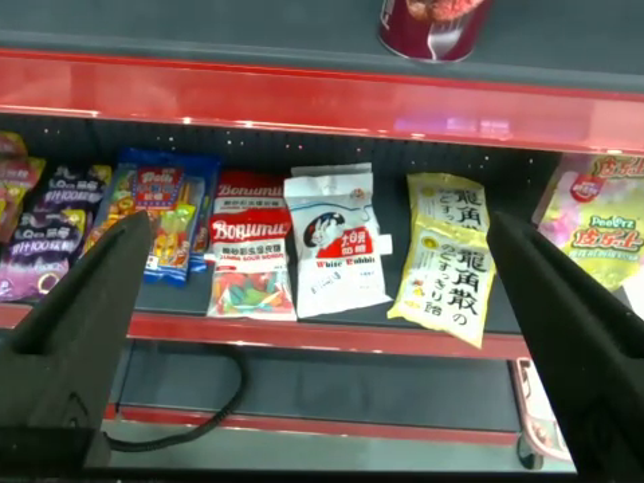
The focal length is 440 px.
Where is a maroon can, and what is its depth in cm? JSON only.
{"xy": [430, 27], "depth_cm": 26.7}
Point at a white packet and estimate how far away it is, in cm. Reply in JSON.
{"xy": [329, 200], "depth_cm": 68.4}
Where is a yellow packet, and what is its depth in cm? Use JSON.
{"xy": [448, 277], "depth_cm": 65.6}
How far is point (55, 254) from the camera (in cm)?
66.0
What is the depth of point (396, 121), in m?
0.29
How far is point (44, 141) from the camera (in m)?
0.76
